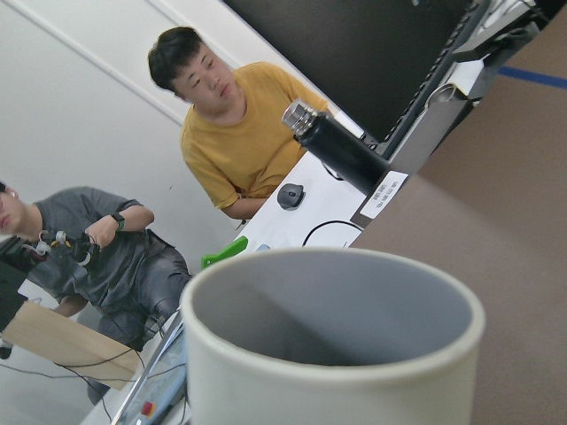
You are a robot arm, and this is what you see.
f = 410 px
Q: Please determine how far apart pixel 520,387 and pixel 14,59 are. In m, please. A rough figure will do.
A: 2.5
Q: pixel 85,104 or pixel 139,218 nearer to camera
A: pixel 139,218
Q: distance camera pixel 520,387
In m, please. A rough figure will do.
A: 0.3
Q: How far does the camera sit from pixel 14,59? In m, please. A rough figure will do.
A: 2.1
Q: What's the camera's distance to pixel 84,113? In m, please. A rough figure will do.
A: 2.2
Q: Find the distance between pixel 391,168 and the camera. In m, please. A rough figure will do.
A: 0.6
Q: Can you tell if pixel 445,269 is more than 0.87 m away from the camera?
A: No
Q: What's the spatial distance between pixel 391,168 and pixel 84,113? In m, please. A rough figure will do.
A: 2.1
